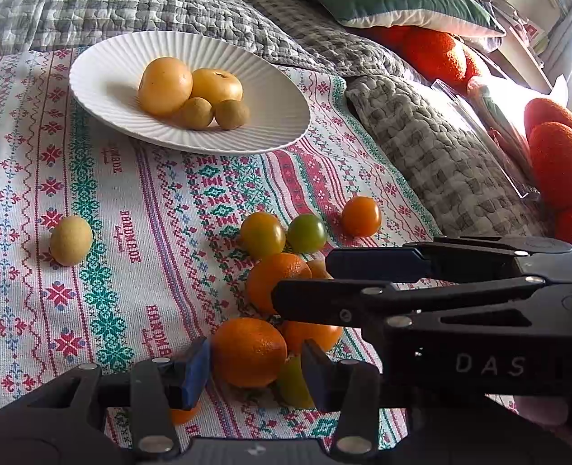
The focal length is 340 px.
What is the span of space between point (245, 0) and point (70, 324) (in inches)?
29.00

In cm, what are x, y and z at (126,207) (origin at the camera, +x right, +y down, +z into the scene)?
(-10.3, -1.8, 20.4)

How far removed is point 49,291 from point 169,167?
0.404 feet

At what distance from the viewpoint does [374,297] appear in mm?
102

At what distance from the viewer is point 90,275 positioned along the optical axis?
16.5cm

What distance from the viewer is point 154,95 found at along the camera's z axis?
0.773ft

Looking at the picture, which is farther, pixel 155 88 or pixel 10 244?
pixel 155 88

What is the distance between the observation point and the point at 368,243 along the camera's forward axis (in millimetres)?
276

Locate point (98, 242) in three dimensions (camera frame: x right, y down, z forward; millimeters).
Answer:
(-112, 4, 180)

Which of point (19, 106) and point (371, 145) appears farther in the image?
point (371, 145)

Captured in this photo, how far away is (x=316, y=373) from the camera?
113 millimetres

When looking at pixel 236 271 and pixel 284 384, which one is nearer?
pixel 284 384

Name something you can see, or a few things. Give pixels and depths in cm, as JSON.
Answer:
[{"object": "small tan fruit", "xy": [71, 240], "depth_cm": 15.4}, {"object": "white ribbed plate", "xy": [102, 72], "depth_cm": 23.7}, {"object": "mandarin", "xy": [248, 352], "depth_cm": 15.1}]

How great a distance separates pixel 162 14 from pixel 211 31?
0.211 feet

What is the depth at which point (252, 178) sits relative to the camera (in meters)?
0.265

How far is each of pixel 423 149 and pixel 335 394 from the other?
362 mm

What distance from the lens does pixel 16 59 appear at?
226 mm

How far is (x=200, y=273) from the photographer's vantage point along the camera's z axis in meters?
0.196
